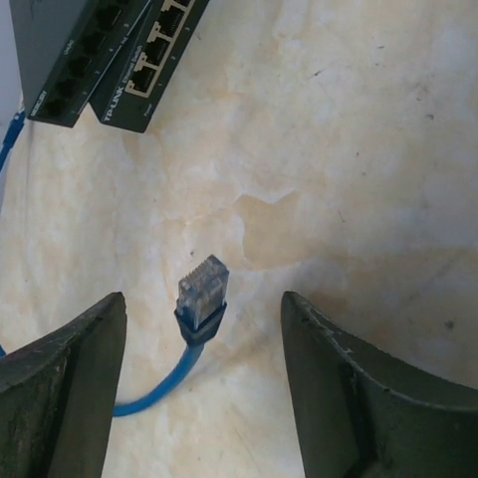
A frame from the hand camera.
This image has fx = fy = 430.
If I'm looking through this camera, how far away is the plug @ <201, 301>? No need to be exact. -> The plug @ <201, 301> sits 11 centimeters from the camera.
